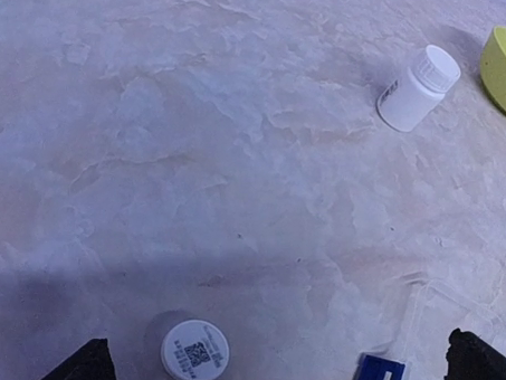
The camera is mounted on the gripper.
### The small white bottle at (412,96) less wide than 2 inches? Yes or no?
Yes

### The small white bottle at (412,96) is how far from the round white bottle cap at (193,350)?
About 7.6 inches

### Which object has the greater depth, the small white bottle at (412,96) or the round white bottle cap at (193,350)?
The small white bottle

